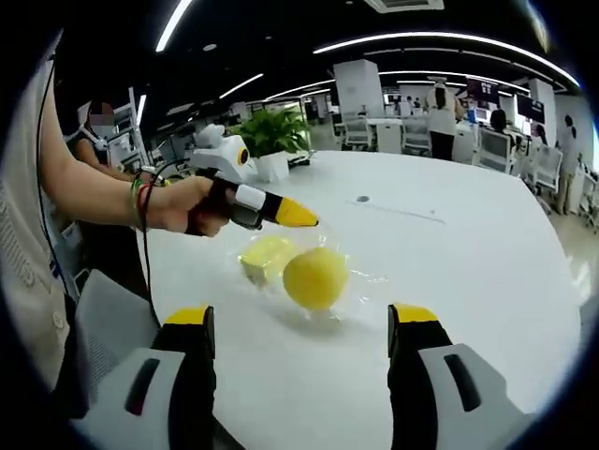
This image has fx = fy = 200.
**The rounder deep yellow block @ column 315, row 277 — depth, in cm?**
23.1cm

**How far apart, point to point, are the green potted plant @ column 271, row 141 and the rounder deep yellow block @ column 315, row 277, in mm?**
656mm

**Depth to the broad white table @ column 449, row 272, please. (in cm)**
27.2cm

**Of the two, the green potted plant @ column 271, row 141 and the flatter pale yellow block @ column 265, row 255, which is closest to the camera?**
the flatter pale yellow block

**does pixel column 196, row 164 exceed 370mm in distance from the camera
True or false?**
false

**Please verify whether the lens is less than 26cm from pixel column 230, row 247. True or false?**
false

